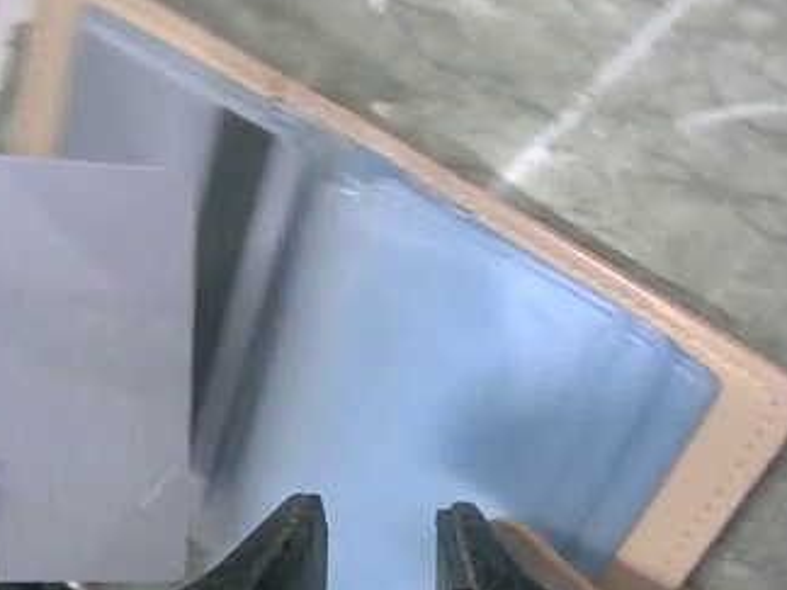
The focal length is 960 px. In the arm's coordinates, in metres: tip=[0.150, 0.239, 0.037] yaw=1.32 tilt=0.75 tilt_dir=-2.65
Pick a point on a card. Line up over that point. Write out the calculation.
Card: at (6, 297)
Where the gripper would land: (463, 460)
Error right in the picture ~ -0.055 m
Error up in the picture ~ 0.031 m
Picture right, in the arm's axes = (cos(yaw), sin(yaw)) = (cos(1.32), sin(1.32)) = (0.248, 0.969)
Picture up, in the arm's axes = (-sin(yaw), cos(yaw)) = (-0.969, 0.248)
Move = error right * picture right + error up * picture up = -0.055 * (0.248, 0.969) + 0.031 * (-0.969, 0.248) = (-0.044, -0.046) m
Target = tip + move = (0.150, 0.239) + (-0.044, -0.046) = (0.106, 0.193) m
Distance to move = sqrt((-0.044)**2 + (-0.046)**2) = 0.064 m
Already lined up (within 0.02 m)? 0.064 >= 0.02, so no
